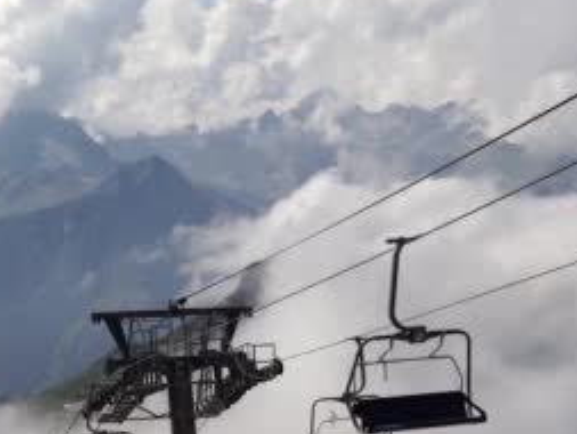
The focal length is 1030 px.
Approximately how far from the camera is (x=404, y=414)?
76.5 feet

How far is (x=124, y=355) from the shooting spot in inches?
1302

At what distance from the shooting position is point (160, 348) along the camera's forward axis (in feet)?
116

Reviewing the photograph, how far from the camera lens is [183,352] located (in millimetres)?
32949

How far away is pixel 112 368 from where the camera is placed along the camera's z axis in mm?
32182

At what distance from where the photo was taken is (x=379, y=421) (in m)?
23.1

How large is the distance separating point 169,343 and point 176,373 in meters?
2.33

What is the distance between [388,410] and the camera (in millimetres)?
23366

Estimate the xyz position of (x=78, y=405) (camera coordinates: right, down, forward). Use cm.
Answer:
(-726, 654, 3528)

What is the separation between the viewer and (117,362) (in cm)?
3235

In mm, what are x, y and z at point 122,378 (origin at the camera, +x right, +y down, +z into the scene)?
(-5308, 5152, 32621)

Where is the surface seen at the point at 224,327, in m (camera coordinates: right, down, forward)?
(-2.07, 3.61, 33.36)

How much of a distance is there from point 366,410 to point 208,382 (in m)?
11.2

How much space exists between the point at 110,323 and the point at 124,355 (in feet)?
5.14

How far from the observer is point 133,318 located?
32.0 metres
